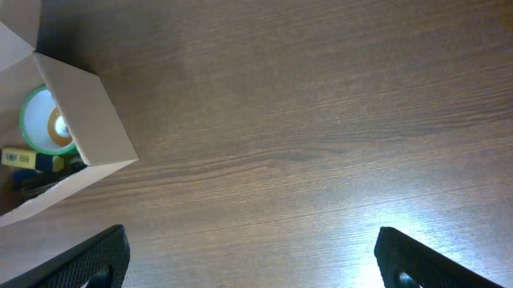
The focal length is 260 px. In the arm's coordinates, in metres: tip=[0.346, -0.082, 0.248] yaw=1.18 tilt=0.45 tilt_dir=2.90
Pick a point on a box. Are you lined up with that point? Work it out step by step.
Box: at (30, 70)
Spot straight below the gripper: (268, 172)
Gap right in the image ≈ -0.277 m
Gap up in the image ≈ 0.122 m
Image right, in the arm's axes = (cos(yaw), sin(yaw)) = (cos(1.18), sin(1.18)) = (0.381, 0.925)
Image up, in the arm's axes = (-sin(yaw), cos(yaw)) = (-0.925, 0.381)
Move = gap right · image right + gap up · image up = -0.277 · (0.381, 0.925) + 0.122 · (-0.925, 0.381) = (-0.218, -0.210) m
Target = tip + move = (0.346, -0.082) + (-0.218, -0.210) = (0.128, -0.292) m
Distance to move = √((-0.218)² + (-0.210)²) = 0.303 m
Lined up (within 0.02 m)? 0.303 ≥ 0.02, so no
